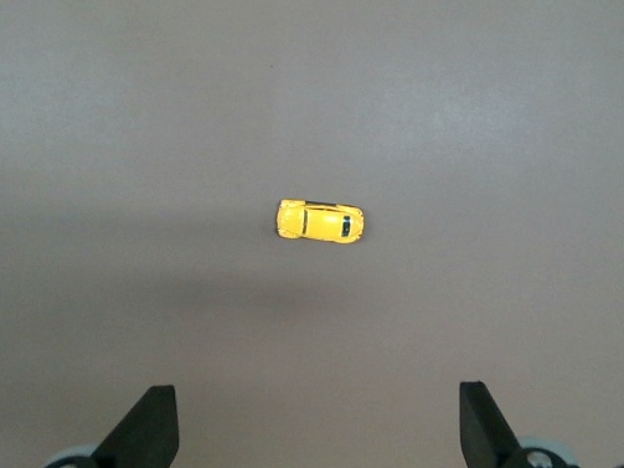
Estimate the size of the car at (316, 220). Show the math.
Physical size ~ 10.1 cm
Edge pixels: (276, 217), (362, 225)
Size in pixels = sqrt((362 - 276)**2 + (225 - 217)**2) = 86 px
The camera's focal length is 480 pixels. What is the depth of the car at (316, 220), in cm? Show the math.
Depth = focal length * physical size / size in pixels = 480 * 10.1 / 86 = 56.4 cm
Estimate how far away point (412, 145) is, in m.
0.590
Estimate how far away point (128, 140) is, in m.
0.601
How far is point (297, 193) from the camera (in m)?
0.602
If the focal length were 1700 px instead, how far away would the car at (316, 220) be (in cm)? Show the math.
Depth = focal length * physical size / size in pixels = 1700 * 10.1 / 86 = 199.7 cm
